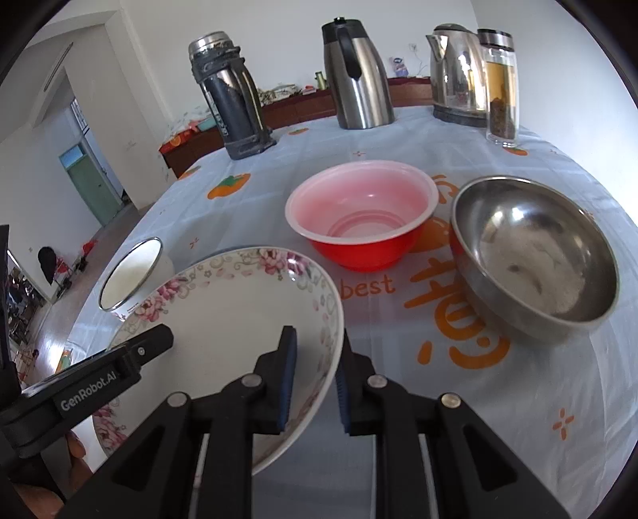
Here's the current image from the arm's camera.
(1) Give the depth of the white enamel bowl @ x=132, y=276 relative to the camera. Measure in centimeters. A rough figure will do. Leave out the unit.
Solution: 25
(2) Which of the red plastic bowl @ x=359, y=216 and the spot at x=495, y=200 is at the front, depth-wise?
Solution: spot at x=495, y=200
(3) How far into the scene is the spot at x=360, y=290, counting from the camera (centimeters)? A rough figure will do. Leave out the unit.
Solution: 18
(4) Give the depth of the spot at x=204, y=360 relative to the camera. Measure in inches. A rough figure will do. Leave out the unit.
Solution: 6
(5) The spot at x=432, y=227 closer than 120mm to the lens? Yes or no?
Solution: no
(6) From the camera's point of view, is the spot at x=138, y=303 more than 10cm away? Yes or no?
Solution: yes
